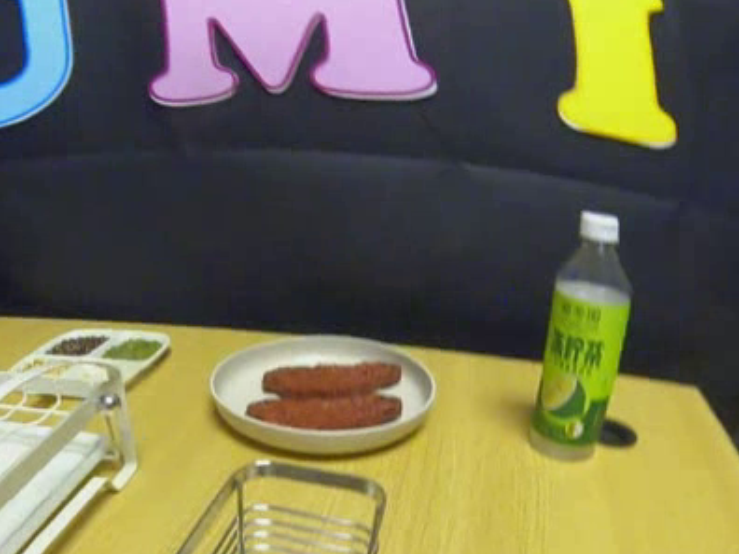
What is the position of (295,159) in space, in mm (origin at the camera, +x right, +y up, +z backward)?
(-77, 161, -712)

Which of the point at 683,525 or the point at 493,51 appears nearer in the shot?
the point at 683,525

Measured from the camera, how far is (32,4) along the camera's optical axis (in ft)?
2.20

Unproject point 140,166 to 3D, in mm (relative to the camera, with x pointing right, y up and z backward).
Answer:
(-270, 170, -726)

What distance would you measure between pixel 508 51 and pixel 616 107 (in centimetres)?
14.4

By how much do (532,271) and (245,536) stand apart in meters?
0.55

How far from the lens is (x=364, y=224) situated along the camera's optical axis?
72.8cm

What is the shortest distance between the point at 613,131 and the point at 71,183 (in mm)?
679

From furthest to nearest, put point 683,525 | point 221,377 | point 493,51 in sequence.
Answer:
point 493,51 → point 221,377 → point 683,525

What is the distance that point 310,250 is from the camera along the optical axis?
0.74 meters

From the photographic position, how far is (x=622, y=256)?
0.72 metres

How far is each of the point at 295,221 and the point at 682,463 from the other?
1.670 ft

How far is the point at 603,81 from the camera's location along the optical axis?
0.67m

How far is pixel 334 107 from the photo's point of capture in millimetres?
695

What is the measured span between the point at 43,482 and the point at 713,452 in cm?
56.4

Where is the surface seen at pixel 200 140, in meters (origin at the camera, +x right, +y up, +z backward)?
(-0.188, 0.197, -0.713)

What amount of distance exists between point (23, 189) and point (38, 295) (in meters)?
0.18

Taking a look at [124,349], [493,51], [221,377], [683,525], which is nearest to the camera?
[683,525]

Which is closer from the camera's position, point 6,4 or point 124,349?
point 124,349

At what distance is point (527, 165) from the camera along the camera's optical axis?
2.308 ft

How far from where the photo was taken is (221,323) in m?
0.77

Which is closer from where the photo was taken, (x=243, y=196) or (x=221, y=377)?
(x=221, y=377)

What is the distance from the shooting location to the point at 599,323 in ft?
1.40
